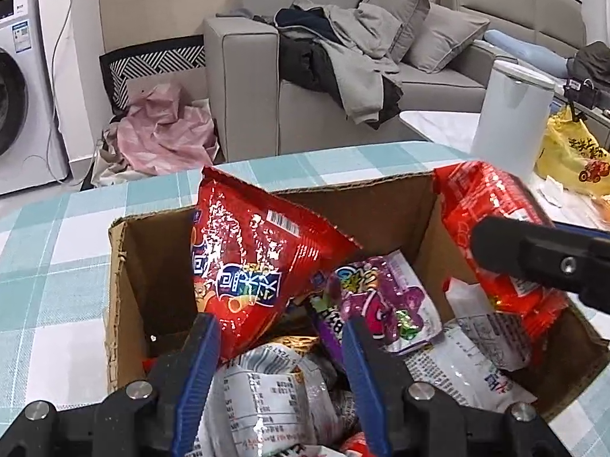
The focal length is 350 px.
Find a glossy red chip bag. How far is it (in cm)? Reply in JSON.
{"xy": [251, 268], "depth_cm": 15.2}
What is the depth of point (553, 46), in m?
1.904
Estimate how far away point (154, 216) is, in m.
0.169
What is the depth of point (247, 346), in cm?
14.1
